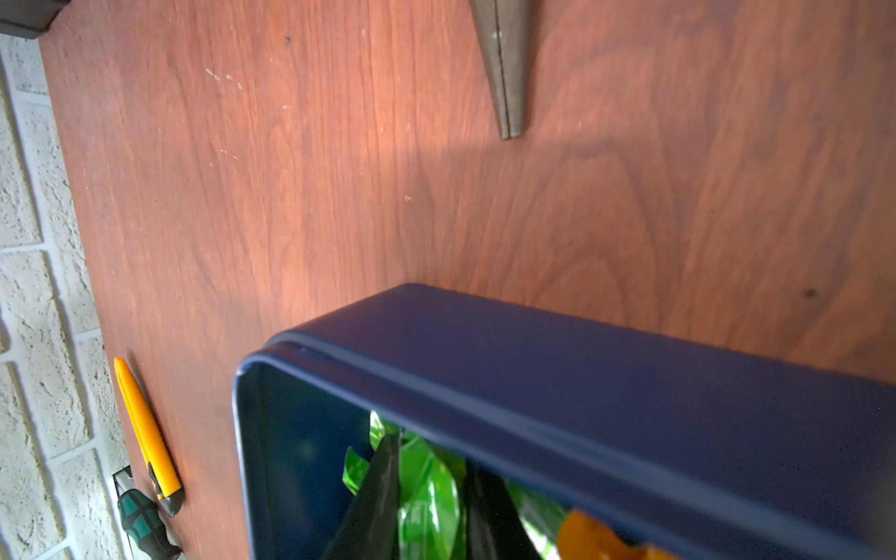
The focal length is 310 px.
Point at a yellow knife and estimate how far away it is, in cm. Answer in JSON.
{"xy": [146, 431], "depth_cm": 30.0}
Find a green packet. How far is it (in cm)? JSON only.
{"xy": [432, 489], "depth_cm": 7.4}
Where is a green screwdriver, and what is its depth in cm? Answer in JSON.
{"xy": [146, 523], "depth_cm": 35.6}
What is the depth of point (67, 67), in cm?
26.5
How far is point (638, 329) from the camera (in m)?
0.083
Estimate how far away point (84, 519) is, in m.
0.460
